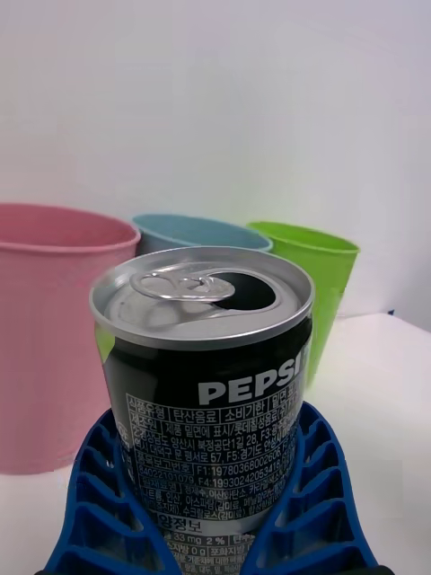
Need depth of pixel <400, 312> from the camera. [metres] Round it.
0.97 metres
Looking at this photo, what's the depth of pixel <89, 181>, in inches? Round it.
16 inches
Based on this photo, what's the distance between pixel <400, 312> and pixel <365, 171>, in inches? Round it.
19 inches
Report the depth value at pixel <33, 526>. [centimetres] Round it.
28 centimetres
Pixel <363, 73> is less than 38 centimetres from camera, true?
nope
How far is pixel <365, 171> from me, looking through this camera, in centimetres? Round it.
65 centimetres
